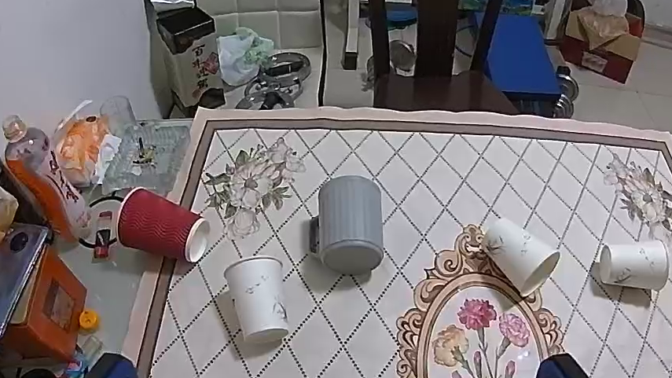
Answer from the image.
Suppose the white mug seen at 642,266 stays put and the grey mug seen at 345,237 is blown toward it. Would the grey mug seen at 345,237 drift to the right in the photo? yes
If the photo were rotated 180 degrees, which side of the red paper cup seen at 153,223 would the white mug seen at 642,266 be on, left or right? left
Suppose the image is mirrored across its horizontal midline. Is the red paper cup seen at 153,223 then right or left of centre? left
